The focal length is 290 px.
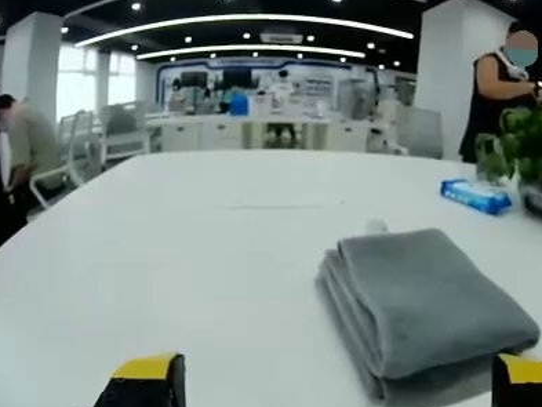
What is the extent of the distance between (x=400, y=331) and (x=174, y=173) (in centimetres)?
77.7

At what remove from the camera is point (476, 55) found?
2518 mm

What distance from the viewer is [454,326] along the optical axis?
0.580 feet

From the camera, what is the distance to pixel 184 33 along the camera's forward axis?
504.5 centimetres

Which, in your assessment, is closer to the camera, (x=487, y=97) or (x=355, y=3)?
(x=487, y=97)

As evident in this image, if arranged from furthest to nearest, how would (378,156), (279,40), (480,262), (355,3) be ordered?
(279,40) > (355,3) > (378,156) > (480,262)

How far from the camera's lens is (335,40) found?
5315 mm

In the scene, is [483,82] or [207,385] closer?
[207,385]

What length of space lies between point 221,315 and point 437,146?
8.584 ft

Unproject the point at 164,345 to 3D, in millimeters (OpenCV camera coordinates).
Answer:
(-102, 121, 230)

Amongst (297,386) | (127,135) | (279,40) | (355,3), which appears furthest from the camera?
(279,40)

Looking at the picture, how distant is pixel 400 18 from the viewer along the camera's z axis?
4.034 meters

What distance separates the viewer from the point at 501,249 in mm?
368

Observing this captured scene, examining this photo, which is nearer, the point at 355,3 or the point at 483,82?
the point at 483,82

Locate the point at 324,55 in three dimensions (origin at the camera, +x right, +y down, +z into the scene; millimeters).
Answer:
(964, -3124, 5552)

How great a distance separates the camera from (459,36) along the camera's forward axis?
8.605 feet

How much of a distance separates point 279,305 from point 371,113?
361.1cm

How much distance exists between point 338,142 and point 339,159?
6.027 ft

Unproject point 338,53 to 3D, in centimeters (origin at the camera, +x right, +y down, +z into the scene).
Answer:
(122.9, -316.5, 543.5)

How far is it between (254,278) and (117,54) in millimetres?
6325

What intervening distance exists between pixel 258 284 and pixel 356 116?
3.464 metres

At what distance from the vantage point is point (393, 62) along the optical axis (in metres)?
5.138

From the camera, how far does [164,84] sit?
5907 mm
